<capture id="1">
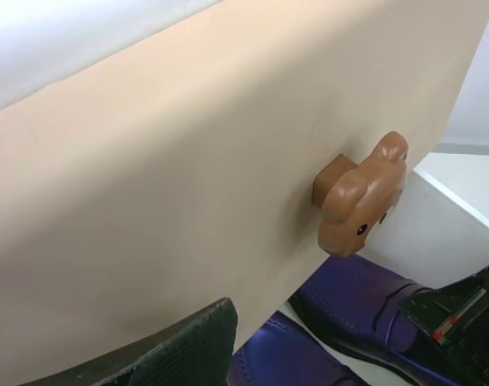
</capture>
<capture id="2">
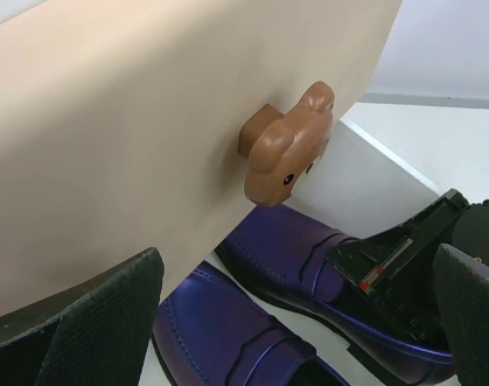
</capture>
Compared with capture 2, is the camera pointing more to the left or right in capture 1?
left
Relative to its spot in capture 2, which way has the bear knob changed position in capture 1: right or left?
right
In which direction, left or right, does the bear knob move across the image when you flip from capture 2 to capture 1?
right
